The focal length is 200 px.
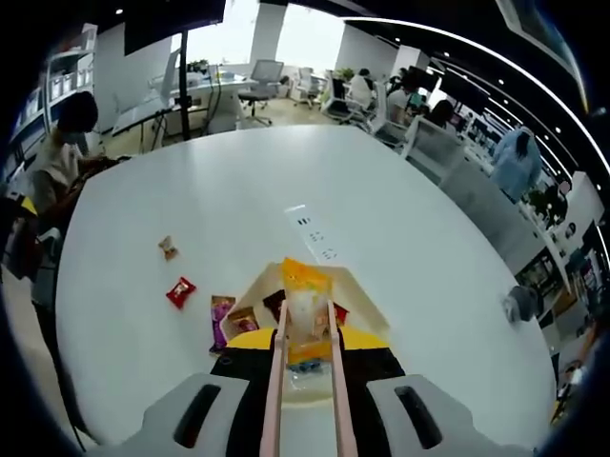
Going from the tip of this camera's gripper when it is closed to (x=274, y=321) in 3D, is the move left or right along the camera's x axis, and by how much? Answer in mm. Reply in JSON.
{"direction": "left", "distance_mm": 56}

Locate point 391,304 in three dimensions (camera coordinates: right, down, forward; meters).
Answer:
(0.138, 0.116, 0.304)

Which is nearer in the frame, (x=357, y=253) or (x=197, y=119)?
(x=357, y=253)

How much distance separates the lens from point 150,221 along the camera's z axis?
12.24 inches

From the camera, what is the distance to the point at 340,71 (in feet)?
9.713

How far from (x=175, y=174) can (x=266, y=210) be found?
276 millimetres

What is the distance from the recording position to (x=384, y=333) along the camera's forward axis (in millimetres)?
245

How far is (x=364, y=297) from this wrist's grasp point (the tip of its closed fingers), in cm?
16.4

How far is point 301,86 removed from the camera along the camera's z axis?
3.363m

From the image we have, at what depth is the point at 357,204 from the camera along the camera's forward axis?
45.8 cm

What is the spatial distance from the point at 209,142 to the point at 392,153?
0.698 metres

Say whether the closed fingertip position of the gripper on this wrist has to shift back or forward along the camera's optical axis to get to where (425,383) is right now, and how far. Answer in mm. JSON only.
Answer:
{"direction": "back", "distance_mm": 82}

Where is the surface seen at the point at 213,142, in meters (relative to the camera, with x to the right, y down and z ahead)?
(-0.303, -0.297, 0.544)

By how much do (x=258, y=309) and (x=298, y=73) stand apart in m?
4.566

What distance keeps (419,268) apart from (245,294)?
334mm

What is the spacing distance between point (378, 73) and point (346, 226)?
6379 mm

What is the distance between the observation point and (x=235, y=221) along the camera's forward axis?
35.5cm

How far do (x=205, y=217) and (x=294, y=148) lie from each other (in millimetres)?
371

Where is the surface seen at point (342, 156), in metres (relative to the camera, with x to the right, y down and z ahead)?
(0.109, -0.253, 0.609)

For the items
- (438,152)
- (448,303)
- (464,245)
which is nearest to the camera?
(448,303)

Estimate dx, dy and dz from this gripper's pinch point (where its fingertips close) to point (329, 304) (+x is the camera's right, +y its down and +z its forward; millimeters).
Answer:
(2, -9, 1)

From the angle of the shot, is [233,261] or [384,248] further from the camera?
[384,248]

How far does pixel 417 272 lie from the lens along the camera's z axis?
35.9 centimetres

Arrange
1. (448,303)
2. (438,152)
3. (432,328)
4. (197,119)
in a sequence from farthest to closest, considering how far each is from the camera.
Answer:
(197,119), (438,152), (448,303), (432,328)

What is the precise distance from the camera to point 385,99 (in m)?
1.524

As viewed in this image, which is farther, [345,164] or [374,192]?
[345,164]

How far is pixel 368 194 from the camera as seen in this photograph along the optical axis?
0.494 m
